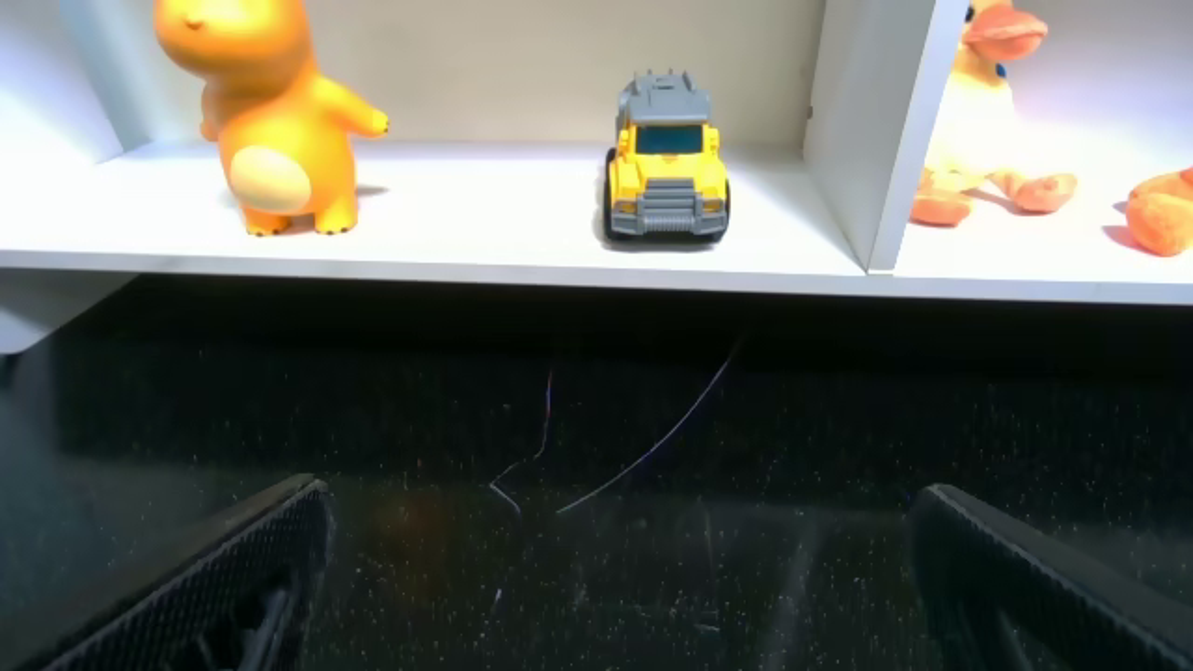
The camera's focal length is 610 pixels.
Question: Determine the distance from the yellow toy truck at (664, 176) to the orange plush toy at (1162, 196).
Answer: 23.5 centimetres

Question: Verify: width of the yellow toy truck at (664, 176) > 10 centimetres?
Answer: no

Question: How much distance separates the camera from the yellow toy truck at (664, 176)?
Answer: 28.3 centimetres

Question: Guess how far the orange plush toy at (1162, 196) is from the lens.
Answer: 28.3 centimetres

